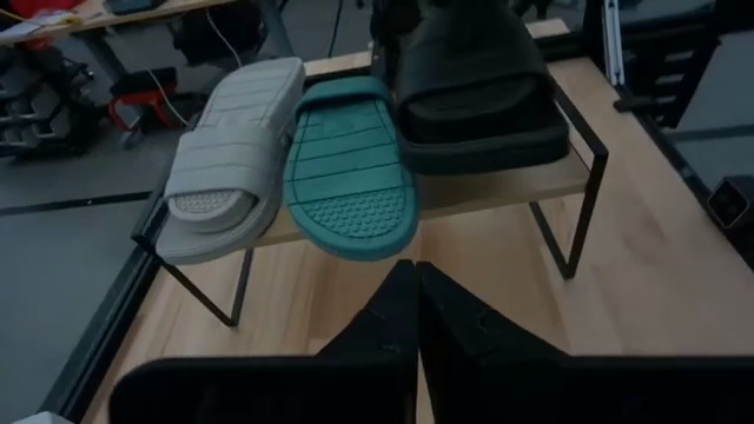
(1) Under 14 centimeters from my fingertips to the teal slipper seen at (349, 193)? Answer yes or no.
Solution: No.
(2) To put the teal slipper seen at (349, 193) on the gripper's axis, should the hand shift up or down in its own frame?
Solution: Down.
